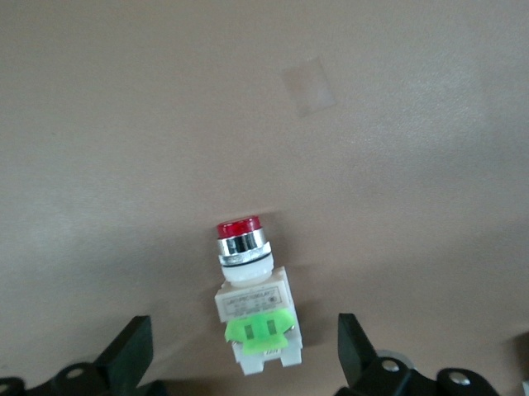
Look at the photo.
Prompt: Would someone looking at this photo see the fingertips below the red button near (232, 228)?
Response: Yes.

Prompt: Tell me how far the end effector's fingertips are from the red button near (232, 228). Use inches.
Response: The gap is 1.9 inches.

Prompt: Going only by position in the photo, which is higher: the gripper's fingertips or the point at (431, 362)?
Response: The gripper's fingertips are higher in the photo.

